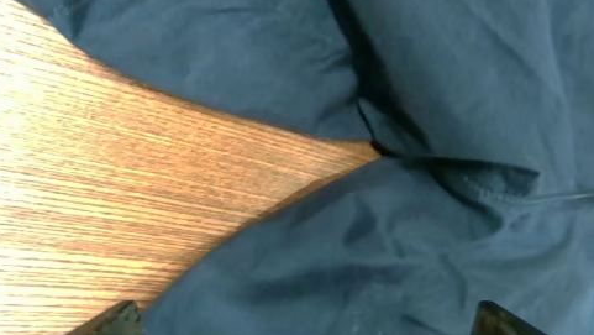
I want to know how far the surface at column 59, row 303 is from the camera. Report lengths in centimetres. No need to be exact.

15

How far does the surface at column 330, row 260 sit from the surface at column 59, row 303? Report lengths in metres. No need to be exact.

0.11

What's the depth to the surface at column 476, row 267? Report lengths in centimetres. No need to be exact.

21

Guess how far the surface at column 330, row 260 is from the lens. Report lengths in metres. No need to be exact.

0.18

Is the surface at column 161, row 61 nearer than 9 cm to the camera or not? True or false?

false

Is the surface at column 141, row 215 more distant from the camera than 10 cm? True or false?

true

